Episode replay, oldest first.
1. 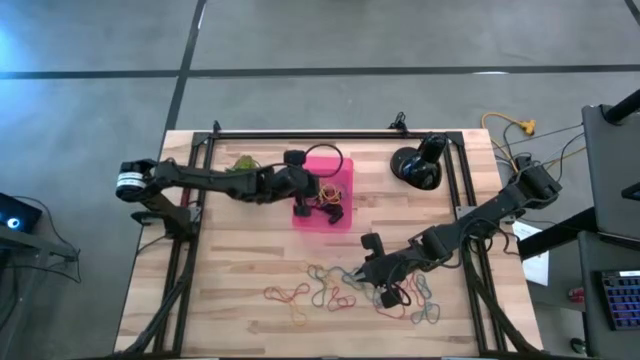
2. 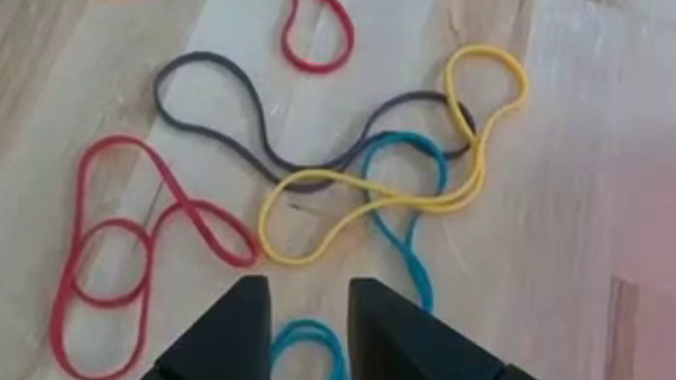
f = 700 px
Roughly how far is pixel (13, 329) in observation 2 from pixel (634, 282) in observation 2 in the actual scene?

21.7 cm

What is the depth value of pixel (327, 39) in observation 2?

28.5 cm

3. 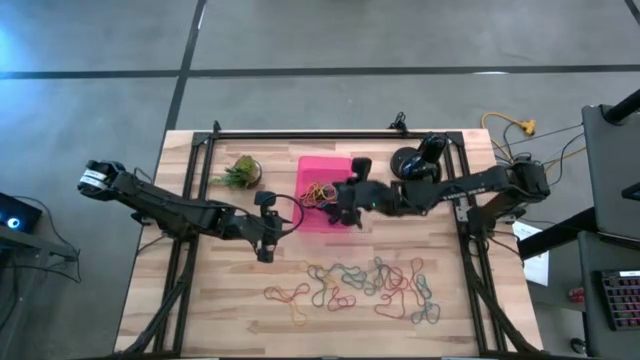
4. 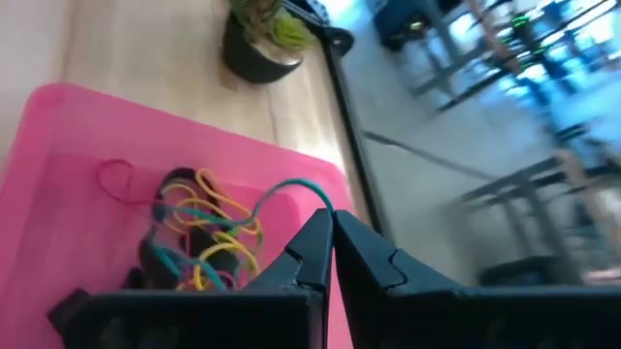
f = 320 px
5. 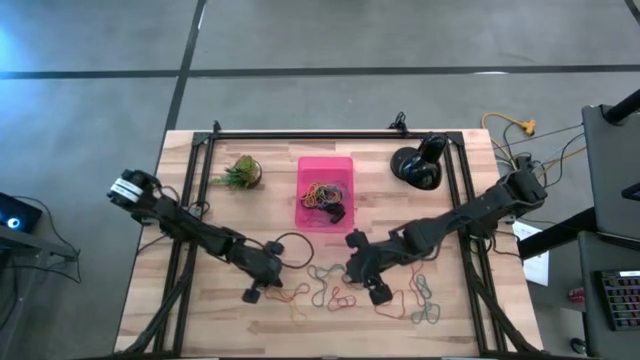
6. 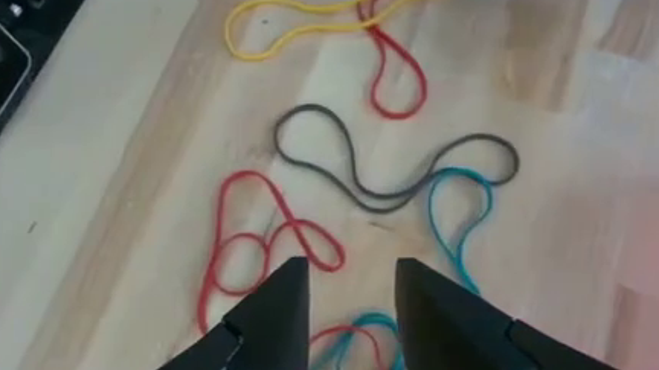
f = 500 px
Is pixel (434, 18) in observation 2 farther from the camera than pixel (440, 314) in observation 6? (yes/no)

yes

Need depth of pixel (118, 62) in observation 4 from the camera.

29.7 cm

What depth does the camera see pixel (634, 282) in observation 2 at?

26.8 cm

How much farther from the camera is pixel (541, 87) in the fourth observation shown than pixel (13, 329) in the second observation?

350.3 cm

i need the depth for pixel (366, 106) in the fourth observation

253.2 cm

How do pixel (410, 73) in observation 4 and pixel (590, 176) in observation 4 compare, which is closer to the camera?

pixel (590, 176) in observation 4

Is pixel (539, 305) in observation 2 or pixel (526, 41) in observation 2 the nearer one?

pixel (539, 305) in observation 2

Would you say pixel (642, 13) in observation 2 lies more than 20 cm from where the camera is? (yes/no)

yes

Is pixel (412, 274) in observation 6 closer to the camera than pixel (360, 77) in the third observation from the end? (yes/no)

yes

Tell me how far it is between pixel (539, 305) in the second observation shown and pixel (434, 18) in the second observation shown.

12.6 cm

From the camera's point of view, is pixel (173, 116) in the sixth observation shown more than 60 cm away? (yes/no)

no

